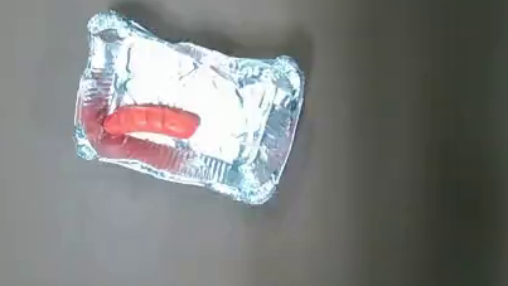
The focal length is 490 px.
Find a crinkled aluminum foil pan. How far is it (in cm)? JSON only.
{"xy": [255, 127], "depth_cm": 51.9}
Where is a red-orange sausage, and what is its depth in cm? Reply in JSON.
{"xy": [145, 125], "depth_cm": 53.1}
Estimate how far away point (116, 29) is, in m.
0.48
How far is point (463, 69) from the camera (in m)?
0.52
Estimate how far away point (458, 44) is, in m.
0.52
